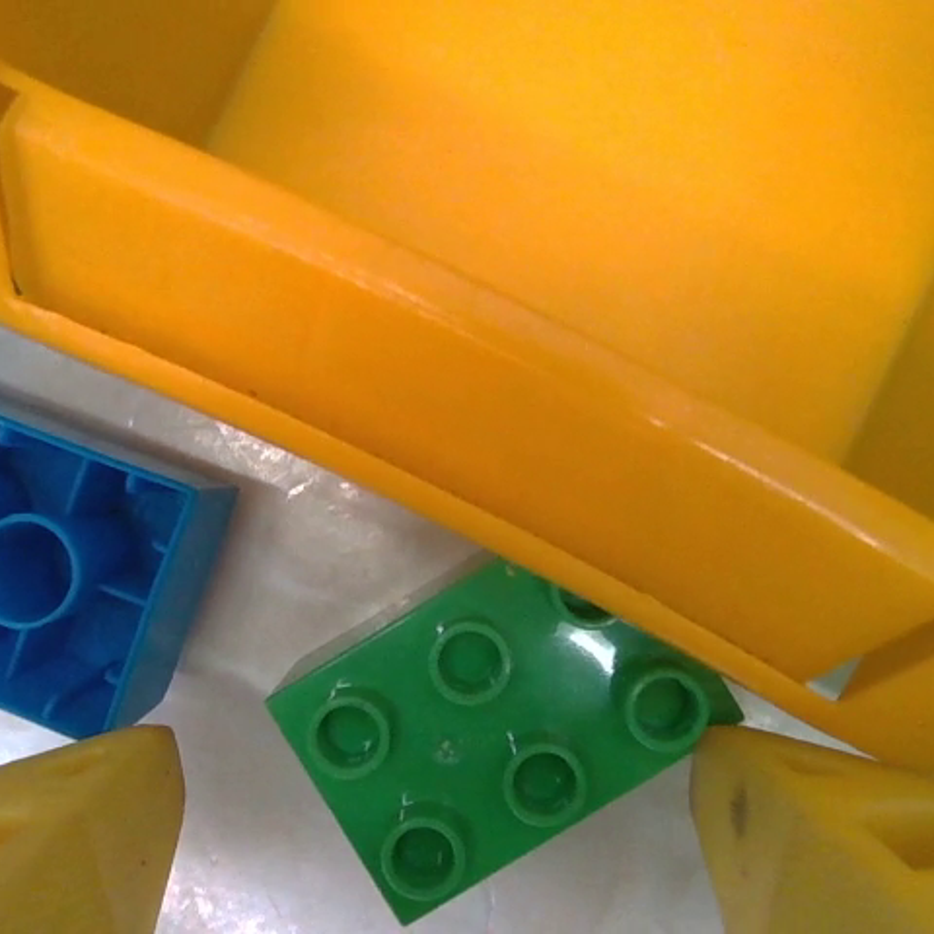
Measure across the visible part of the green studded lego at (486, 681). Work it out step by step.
Real size ~ 3.1 cm
Endpoints: (435, 596), (573, 824)
Apparent size = sqrt((573 - 435)**2 + (824 - 596)**2) = 267 px
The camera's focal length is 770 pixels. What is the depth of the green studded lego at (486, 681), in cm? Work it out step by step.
Depth = focal length * real size / apparent size = 770 * 3.1 / 267 = 8.9 cm
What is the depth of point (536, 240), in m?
0.104
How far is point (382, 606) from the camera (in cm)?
10.9
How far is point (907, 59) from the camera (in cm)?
10.5
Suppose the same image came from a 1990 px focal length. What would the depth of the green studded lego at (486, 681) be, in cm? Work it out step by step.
Depth = focal length * real size / apparent size = 1990 * 3.1 / 267 = 23.1 cm
